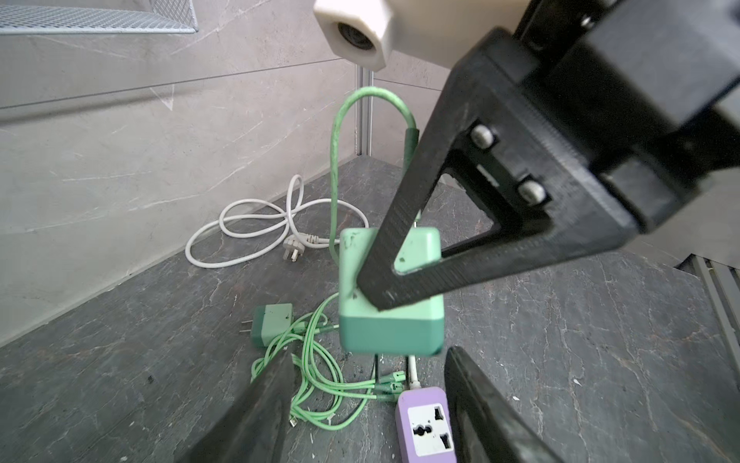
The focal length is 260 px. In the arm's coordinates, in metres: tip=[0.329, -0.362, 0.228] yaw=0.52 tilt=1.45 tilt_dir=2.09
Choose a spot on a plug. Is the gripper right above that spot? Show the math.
Plug: pixel (390, 324)
Going straight down, the gripper lands: below the picture
Gap right in the picture: about 0.008 m
Gap up in the picture: about 0.010 m
Picture right, in the arm's axes = (cos(yaw), sin(yaw)) = (cos(0.52), sin(0.52)) = (0.868, 0.497)
Picture up, in the arm's axes = (-sin(yaw), cos(yaw)) = (-0.497, 0.868)
Move = gap right * picture right + gap up * picture up = 0.008 * (0.868, 0.497) + 0.010 * (-0.497, 0.868) = (0.002, 0.013) m
New position = tip + move = (0.329, -0.362) + (0.002, 0.013) = (0.331, -0.349) m
Distance to move = sqrt(0.002^2 + 0.013^2) = 0.013 m
Lined up (within 0.02 m)? 0.013 < 0.02, so yes
